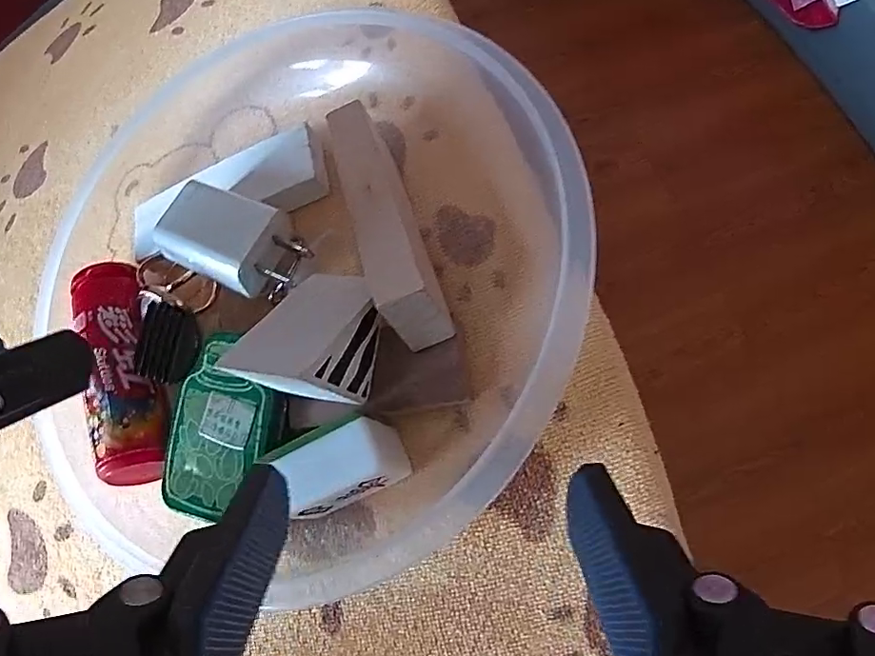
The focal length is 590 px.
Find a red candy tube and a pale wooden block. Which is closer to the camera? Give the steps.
Red candy tube: pixel (123, 406), depth: about 19.1 cm
Pale wooden block: pixel (398, 272), depth: about 16.0 cm
Comparison: 16.0 < 19.1
Closer to the camera: pale wooden block
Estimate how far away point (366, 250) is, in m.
0.17
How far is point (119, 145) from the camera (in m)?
0.23
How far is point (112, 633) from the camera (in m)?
0.06
